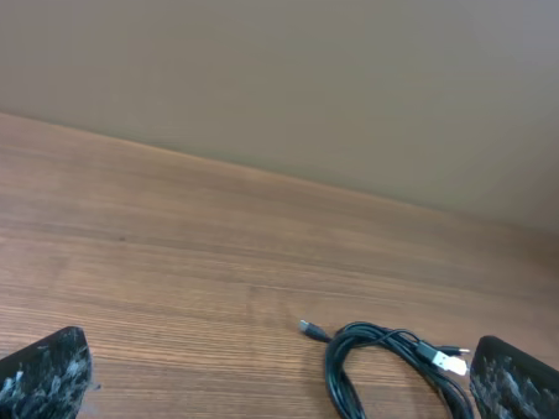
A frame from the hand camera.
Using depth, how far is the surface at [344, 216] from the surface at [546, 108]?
about 401 mm
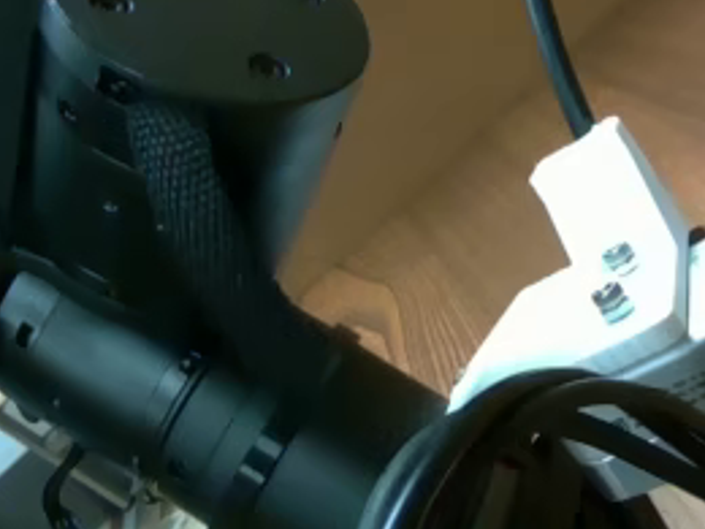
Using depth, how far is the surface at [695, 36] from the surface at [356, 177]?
about 353 mm
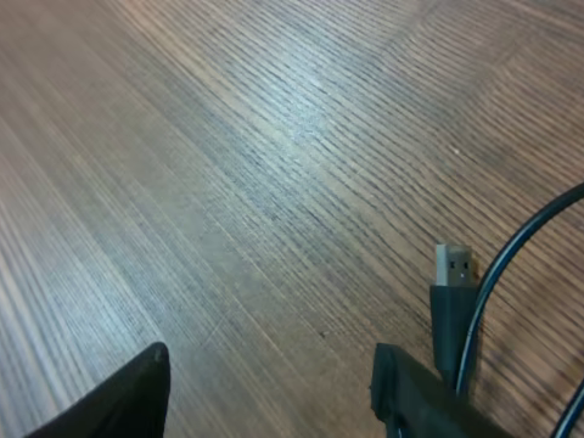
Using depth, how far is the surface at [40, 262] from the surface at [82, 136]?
about 67 mm
